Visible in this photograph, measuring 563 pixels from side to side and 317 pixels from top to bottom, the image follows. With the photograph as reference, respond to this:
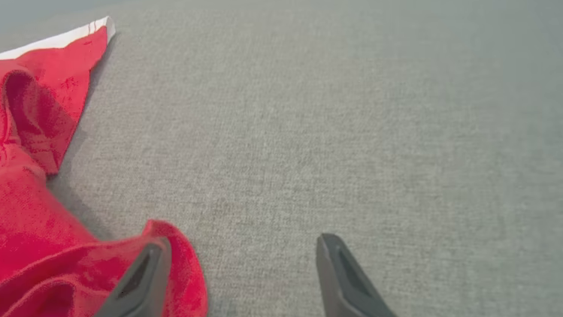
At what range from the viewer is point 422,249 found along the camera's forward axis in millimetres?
132

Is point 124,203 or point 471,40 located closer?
point 124,203

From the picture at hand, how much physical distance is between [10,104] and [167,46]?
10.0 centimetres

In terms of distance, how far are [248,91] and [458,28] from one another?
0.373 feet

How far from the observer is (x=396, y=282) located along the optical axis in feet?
0.415

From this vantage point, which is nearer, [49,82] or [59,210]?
[59,210]

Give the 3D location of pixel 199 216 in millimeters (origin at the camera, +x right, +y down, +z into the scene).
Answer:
(-34, 24, 151)

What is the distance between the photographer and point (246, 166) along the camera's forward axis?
0.540 feet

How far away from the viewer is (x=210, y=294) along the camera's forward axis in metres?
0.131

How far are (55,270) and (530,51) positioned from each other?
0.227m

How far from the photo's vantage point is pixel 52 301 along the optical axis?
0.122m

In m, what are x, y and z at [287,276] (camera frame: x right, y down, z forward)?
(0.002, 0.042, 0.132)

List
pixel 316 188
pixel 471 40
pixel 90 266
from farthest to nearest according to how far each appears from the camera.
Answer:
pixel 471 40 → pixel 316 188 → pixel 90 266

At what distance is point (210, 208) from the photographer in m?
0.153

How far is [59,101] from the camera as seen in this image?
0.681 feet

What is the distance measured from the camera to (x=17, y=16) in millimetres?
636

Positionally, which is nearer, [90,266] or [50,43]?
[90,266]

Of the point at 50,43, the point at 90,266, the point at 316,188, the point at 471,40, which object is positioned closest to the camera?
the point at 90,266

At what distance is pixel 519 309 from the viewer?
4.62 inches

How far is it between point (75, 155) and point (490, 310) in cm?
19.2

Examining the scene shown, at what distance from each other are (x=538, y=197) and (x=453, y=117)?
4.6 cm

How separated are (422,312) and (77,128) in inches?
7.49

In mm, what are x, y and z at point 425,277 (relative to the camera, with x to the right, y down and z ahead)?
(47, 40, 126)
